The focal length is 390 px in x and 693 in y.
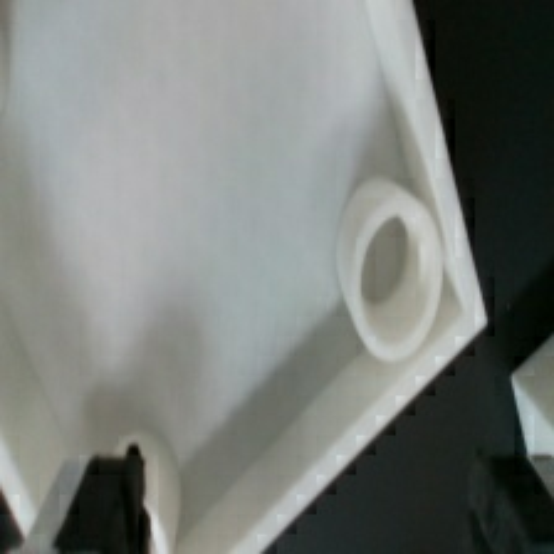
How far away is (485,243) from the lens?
0.559 feet

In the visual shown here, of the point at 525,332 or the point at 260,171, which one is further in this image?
the point at 525,332

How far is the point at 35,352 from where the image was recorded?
6.13 inches

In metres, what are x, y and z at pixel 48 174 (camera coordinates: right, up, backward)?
(-0.087, 0.021, -0.146)

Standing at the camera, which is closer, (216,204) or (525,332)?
(216,204)

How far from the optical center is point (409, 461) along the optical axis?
7.19 inches

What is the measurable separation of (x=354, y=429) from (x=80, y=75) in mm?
124

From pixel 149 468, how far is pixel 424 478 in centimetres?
12.3

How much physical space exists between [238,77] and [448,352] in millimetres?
96

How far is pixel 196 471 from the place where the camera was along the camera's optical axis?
0.17 meters

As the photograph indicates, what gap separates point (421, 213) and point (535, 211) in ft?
0.23

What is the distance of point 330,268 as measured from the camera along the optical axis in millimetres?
161

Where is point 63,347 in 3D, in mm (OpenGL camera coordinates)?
(-87, -17, -157)

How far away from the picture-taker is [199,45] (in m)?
0.14

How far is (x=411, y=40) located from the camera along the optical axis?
12.9 cm

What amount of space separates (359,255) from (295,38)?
52 mm

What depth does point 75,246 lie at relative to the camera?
0.15 m

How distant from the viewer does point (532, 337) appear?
18.0 cm

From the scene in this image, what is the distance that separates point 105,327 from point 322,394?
0.298 ft

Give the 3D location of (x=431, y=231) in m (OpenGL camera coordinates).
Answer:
(0.053, 0.008, -0.137)
